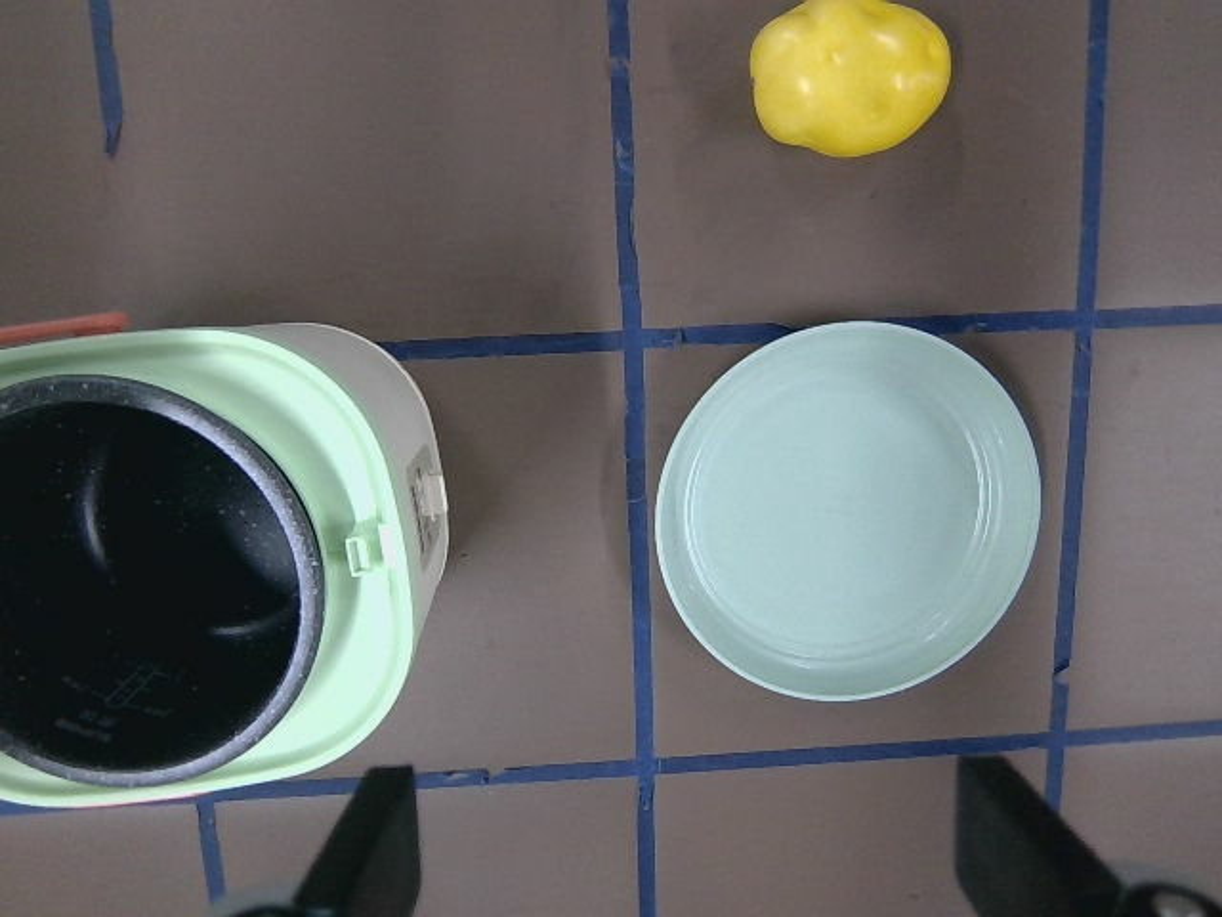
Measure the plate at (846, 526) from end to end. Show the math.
Real size ~ 20.0 cm
Endpoints: (657, 511), (1039, 511)
Apparent size = 1039 - 657 = 382 px
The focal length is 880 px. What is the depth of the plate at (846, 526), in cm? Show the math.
Distance = focal length * real size / apparent size = 880 * 20.0 / 382 = 46.1 cm
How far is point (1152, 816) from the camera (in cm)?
52.2
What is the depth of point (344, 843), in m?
0.120
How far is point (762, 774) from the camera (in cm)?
50.4
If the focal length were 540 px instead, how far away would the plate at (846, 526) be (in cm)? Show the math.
Distance = focal length * real size / apparent size = 540 * 20.0 / 382 = 28.3 cm
